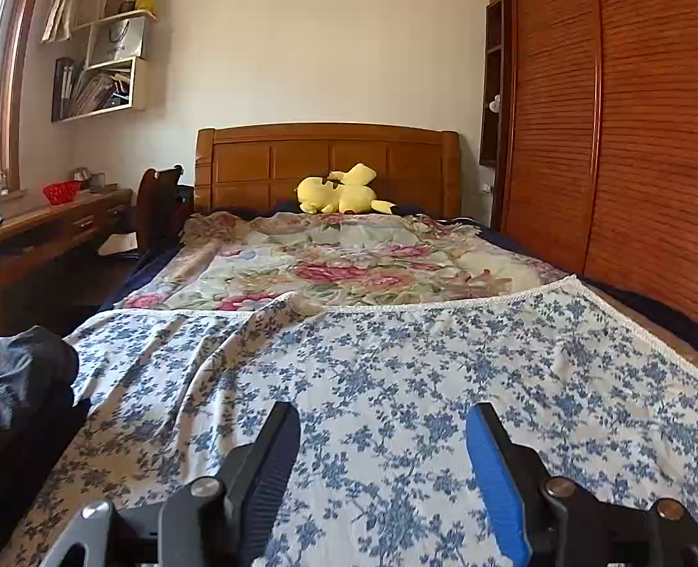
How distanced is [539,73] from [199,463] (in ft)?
6.03

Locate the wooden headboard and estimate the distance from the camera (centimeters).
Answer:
[325,159], 201.6 centimeters

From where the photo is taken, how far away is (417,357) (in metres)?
0.72

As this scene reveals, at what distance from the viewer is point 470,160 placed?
2.20 m

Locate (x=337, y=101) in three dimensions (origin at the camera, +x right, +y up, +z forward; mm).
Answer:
(-81, 1015, 2018)

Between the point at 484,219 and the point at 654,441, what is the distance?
6.608ft

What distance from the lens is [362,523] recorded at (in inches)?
13.88

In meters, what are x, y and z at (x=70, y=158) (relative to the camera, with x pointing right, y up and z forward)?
(-1.720, 0.790, 1.858)

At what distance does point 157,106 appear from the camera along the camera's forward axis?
188.1 cm

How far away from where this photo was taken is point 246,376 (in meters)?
0.65

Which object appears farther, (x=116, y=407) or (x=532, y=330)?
(x=532, y=330)

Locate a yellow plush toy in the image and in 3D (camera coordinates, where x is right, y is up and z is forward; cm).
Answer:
[341, 191], at (-4.2, 45.6, 190.0)

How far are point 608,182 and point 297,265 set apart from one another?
109.3cm

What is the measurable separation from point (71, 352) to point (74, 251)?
1257mm

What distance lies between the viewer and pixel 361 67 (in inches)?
77.45

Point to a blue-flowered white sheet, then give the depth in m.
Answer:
[420,397], 0.596 m

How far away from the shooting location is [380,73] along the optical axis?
1990mm

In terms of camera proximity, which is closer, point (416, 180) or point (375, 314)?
point (375, 314)

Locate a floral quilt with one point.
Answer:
(337, 270)

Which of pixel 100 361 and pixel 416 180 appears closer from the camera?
pixel 100 361

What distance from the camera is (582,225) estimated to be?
4.004 feet
